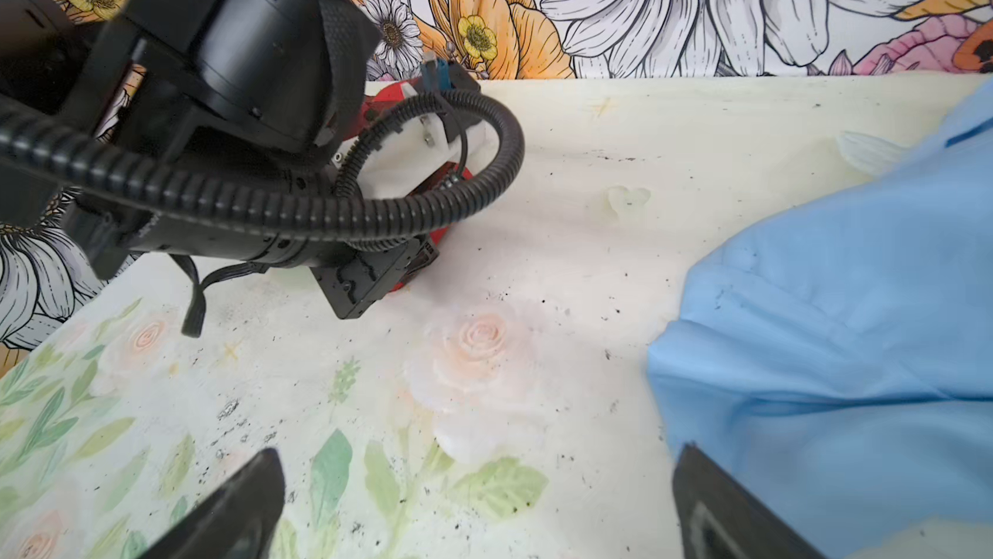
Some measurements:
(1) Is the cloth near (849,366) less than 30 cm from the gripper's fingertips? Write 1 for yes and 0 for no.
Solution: 1
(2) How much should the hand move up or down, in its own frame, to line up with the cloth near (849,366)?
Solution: down 3.2 cm
